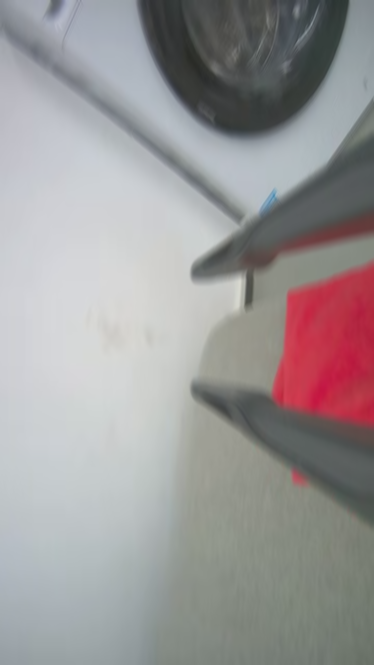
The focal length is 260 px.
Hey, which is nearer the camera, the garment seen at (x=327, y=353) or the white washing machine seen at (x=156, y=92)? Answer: the garment
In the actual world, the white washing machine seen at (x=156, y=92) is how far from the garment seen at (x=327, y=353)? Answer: 0.699 meters
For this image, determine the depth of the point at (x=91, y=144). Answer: 0.600 meters
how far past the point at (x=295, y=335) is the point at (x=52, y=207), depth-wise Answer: 0.249 meters
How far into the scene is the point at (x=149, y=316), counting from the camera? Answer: 0.612 meters
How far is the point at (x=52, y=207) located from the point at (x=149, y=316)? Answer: 0.304 meters
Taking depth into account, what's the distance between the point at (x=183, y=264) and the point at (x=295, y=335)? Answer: 0.508 meters
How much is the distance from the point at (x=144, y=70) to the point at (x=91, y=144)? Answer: 0.197 meters
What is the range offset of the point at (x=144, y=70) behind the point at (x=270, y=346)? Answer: 0.202 meters
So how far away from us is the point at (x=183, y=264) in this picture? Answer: 0.716 meters
